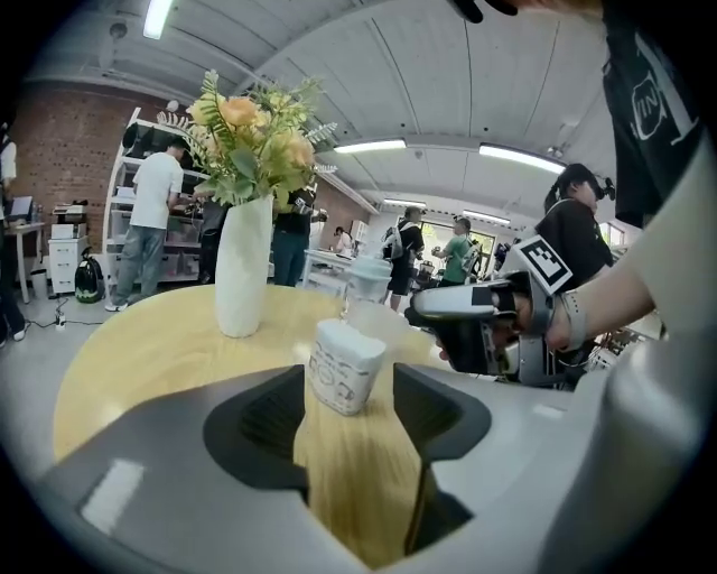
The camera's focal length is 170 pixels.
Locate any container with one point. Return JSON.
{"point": [345, 364]}
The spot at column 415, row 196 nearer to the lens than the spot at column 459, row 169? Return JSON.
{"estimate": false}
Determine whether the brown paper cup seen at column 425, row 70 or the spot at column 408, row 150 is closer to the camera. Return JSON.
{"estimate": null}
